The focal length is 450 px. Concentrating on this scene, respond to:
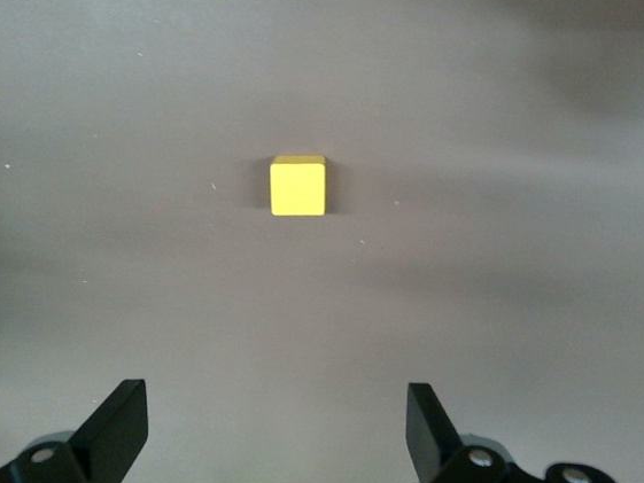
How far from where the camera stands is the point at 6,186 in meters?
0.466

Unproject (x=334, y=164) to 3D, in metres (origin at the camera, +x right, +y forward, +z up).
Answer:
(0.013, 0.453, 0.079)

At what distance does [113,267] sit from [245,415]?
24.8 cm

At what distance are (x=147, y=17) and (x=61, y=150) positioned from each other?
0.165m

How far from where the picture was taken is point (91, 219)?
1.567 feet

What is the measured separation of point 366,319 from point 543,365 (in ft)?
0.718

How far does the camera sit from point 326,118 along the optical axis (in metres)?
0.436

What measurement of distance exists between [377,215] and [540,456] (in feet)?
1.289

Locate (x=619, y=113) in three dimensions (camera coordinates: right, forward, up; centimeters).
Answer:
(28.7, 43.0, 12.4)

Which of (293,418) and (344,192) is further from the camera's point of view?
(293,418)

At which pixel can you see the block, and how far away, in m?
(297, 185), 0.411 m

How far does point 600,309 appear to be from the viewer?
0.505 metres

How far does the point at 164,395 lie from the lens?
559 mm

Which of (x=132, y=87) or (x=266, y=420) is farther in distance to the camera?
(x=266, y=420)

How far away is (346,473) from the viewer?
59.8 centimetres

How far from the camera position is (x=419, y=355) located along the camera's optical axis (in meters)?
0.530

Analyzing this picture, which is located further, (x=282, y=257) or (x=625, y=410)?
(x=625, y=410)

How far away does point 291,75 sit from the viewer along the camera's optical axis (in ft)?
1.386
